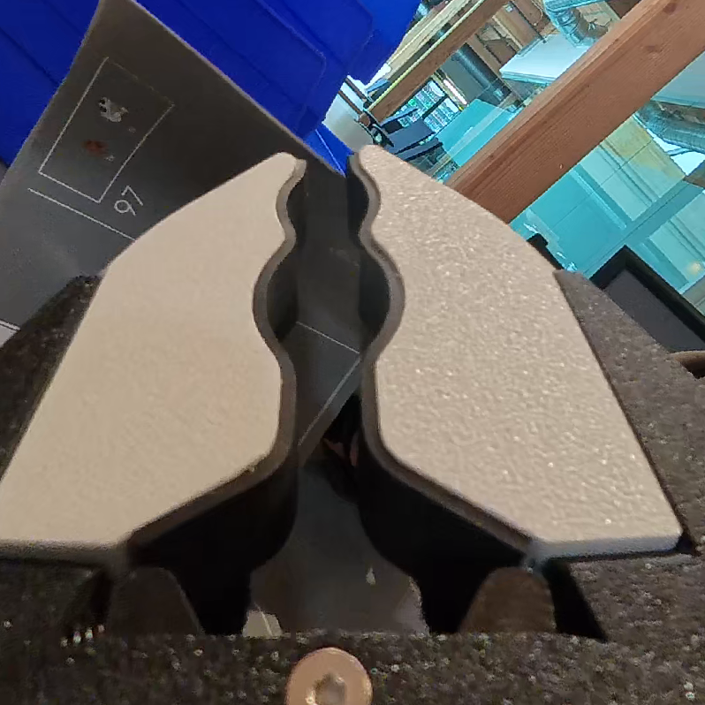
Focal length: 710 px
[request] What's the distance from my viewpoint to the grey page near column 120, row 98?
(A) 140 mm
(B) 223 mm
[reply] A
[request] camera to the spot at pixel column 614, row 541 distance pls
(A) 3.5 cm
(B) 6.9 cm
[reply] B
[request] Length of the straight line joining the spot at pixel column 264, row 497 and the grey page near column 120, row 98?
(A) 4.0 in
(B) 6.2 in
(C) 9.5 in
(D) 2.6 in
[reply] A
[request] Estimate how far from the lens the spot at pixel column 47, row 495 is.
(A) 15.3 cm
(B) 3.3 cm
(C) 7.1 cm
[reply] C
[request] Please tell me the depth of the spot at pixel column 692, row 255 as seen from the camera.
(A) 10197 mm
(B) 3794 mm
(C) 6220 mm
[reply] B
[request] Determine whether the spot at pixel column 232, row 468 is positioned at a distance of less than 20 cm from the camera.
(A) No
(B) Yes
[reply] B
